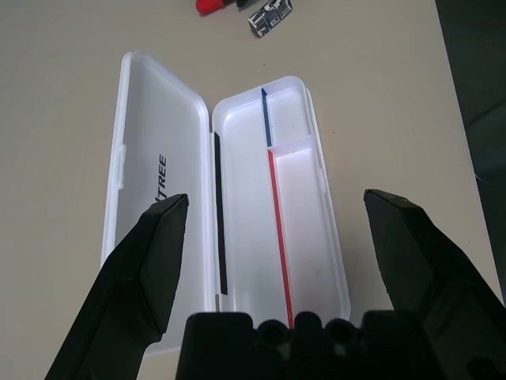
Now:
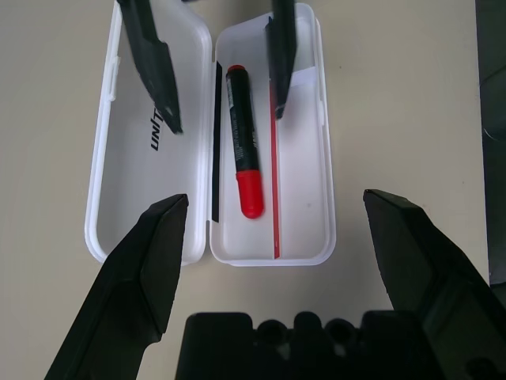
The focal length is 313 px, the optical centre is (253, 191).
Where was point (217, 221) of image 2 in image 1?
[225, 293]
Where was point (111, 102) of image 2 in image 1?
[121, 190]
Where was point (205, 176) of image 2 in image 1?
[210, 248]
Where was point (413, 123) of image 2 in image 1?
[410, 187]
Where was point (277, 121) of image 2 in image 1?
[278, 188]
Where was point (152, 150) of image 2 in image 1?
hidden
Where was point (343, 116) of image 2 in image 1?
[343, 182]
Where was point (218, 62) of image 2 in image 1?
[216, 133]
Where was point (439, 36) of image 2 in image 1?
[424, 105]
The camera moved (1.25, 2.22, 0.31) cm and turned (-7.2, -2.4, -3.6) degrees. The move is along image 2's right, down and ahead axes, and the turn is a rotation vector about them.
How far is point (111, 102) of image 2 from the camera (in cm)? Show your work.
Match in image 1: (121, 190)
Lens distortion: small
With the camera's turn undone = (121, 190) rotated by (7.2, 2.4, 3.6) degrees = (137, 143)
Disparity in y = 143 − 102 = 41 px
Pixels from centre = 143 − 191 = -48 px
Depth = (focal length × move down − pixels from centre × move ahead) ÷ disparity = (313 × 2.22 − (-48) × 0.31) ÷ 41 = (694.86 − (-14.88)) ÷ 41 = 709.74 ÷ 41 = 17.3 cm
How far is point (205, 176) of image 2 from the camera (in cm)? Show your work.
Match in image 1: (210, 248)
Lens distortion: small
With the camera's turn undone = (210, 248) rotated by (7.2, 2.4, 3.6) degrees = (222, 206)
Disparity in y = 206 − 176 = 30 px
Pixels from centre = 206 − 191 = 15 px
Depth = (focal length × move down − pixels from centre × move ahead) ÷ disparity = (313 × 2.22 − 15 × 0.31) ÷ 30 = (694.86 − 4.65) ÷ 30 = 690.21 ÷ 30 = 23.0 cm
